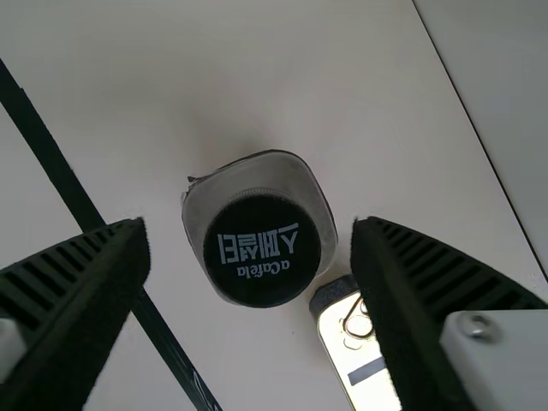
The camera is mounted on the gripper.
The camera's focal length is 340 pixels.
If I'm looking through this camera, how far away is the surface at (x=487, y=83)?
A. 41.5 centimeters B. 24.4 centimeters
B
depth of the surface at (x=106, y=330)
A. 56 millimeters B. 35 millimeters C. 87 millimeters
C
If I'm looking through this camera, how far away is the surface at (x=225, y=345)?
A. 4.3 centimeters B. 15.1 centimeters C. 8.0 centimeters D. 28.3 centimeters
D
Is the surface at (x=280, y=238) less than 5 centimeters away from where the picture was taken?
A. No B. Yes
A
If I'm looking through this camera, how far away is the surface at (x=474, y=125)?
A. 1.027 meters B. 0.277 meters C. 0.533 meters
B
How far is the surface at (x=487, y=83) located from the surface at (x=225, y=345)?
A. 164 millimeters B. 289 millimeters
B
